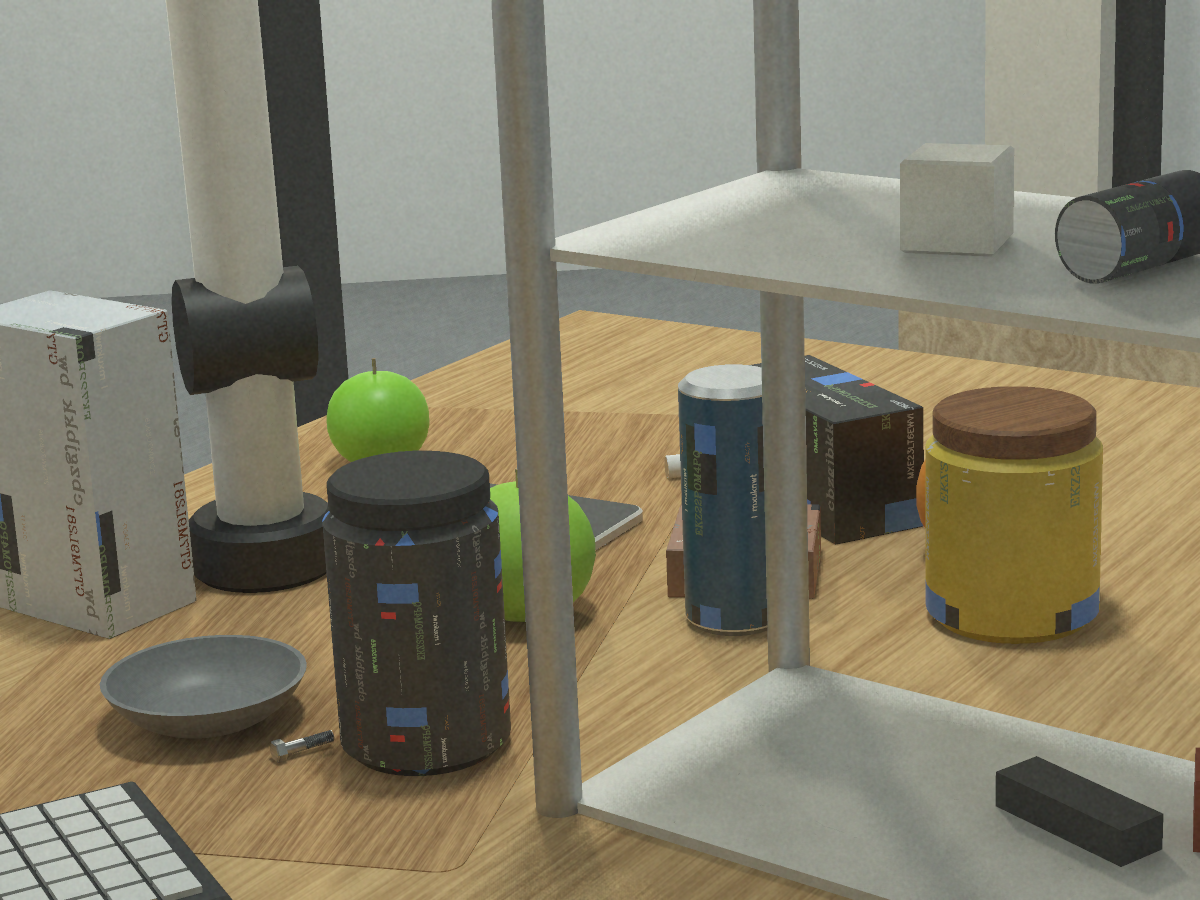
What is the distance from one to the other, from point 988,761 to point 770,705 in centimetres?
11.8

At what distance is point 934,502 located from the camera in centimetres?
124.1

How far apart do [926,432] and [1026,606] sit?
368mm

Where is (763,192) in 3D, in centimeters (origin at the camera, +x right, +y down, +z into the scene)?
(7.3, -11.5, 108.6)

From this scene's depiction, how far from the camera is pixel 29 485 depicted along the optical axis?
1301 millimetres

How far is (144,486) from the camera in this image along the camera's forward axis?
1298 millimetres

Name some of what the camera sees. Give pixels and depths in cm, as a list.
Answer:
- bowl (204, 684): 121.7 cm
- jar (417, 612): 108.7 cm

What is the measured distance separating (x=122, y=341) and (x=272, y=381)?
0.098 metres

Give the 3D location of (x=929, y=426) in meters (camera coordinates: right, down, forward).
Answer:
(0.216, -0.015, 1.594)

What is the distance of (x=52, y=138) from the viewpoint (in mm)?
4690

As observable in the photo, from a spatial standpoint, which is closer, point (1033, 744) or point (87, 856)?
point (87, 856)

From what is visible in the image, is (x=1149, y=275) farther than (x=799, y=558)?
No

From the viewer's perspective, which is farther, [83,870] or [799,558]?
[799,558]

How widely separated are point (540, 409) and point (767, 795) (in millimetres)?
205

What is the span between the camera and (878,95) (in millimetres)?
4782

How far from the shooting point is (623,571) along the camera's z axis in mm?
1361

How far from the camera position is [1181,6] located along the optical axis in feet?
15.659

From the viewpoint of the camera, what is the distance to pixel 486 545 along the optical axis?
109.9cm
